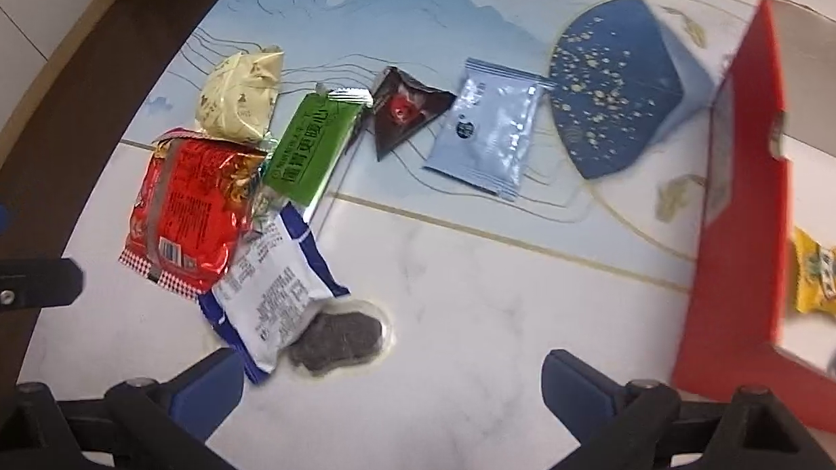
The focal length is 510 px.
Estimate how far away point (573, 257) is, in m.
0.28
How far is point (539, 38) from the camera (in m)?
0.35
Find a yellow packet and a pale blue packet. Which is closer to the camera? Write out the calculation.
Yellow packet: at (821, 266), depth ~ 22.4 cm
Pale blue packet: at (482, 144), depth ~ 30.7 cm
Compare the depths: 22.4 < 30.7
Answer: yellow packet
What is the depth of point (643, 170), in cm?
29.6
